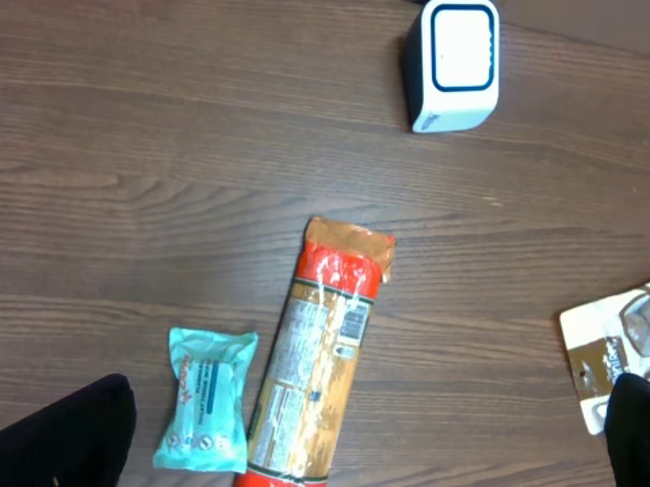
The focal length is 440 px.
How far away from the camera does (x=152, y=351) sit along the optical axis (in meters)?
0.440

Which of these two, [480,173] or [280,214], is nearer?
[280,214]

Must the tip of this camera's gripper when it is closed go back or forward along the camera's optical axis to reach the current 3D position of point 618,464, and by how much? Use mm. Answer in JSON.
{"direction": "back", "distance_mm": 19}

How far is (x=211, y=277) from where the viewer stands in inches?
17.94

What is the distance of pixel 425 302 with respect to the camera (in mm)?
488

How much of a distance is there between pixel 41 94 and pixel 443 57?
0.400 m

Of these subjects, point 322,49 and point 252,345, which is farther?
point 322,49

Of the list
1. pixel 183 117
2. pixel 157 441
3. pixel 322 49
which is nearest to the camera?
pixel 157 441

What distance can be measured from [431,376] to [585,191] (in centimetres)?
31.0

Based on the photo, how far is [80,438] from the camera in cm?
8.4

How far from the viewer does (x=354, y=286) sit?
1.476 ft

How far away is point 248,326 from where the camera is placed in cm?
45.6

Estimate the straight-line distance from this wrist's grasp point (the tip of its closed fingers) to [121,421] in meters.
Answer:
0.050

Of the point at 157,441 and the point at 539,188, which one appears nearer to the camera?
the point at 157,441

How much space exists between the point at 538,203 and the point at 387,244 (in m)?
0.209

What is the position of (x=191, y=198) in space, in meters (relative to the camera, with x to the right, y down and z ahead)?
(-0.135, -0.046, 0.461)

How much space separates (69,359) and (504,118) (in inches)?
21.27

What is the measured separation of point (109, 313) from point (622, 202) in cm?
61.8

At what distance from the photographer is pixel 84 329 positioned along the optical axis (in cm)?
43.2

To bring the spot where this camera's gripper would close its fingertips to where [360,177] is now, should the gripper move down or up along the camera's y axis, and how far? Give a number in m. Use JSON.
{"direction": "up", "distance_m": 0.107}

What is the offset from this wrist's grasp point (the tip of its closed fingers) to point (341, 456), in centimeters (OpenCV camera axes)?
(1.1, 18.8, 36.1)

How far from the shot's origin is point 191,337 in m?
0.436

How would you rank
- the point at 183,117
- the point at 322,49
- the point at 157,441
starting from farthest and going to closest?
the point at 322,49 → the point at 183,117 → the point at 157,441

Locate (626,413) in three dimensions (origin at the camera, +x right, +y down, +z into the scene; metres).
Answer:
(0.052, 0.029, 0.071)

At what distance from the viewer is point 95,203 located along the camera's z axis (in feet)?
1.464

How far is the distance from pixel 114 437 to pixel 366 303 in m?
0.372

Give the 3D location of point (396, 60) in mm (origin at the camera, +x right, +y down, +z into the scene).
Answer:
(85, -217, 514)
